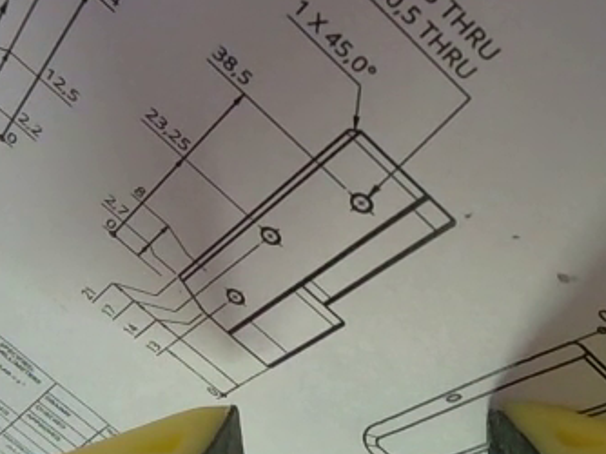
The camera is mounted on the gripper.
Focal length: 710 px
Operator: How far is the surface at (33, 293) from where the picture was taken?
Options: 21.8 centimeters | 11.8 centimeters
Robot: 11.8 centimeters
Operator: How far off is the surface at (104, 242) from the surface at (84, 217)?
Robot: 0.5 centimeters
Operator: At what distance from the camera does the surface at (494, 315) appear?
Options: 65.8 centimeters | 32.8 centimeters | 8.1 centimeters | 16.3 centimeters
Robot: 8.1 centimeters
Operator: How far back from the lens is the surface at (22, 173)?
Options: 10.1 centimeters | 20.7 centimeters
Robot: 10.1 centimeters
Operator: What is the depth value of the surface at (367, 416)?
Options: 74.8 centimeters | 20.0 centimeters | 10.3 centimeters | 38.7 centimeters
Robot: 10.3 centimeters
